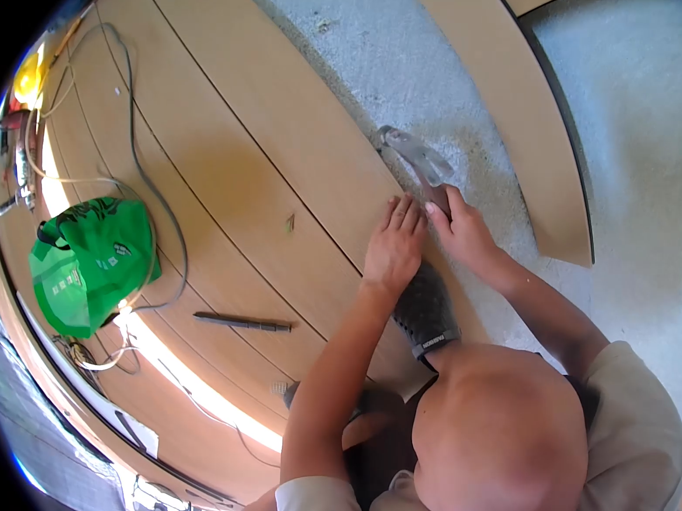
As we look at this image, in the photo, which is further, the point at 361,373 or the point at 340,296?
the point at 340,296

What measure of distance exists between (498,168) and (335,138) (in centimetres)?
31.8

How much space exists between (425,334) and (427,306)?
52mm

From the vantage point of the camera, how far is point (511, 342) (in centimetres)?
60.0

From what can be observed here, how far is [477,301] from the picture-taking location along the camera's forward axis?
554mm

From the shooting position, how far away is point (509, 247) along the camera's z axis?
507 mm

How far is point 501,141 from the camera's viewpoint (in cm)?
42.1

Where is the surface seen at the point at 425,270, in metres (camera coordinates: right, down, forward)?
(0.156, 0.027, 0.477)

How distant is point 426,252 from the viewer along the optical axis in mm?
476

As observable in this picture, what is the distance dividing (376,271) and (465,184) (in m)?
0.248

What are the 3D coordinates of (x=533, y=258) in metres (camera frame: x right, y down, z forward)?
(0.446, 0.005, 0.512)

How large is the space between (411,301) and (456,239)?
0.163 metres

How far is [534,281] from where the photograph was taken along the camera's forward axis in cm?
33.1

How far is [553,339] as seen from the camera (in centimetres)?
29.9

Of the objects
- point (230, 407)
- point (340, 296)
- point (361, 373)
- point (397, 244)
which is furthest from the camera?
point (230, 407)

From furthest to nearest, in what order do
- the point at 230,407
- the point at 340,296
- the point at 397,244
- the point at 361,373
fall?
1. the point at 230,407
2. the point at 340,296
3. the point at 397,244
4. the point at 361,373

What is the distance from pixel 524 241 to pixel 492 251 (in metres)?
0.230

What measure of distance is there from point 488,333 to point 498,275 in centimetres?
32.7

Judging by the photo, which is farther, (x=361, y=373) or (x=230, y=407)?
(x=230, y=407)

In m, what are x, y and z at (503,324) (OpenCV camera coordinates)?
(0.414, 0.179, 0.585)

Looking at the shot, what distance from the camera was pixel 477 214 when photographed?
36.4cm

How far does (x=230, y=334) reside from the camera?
1.790ft
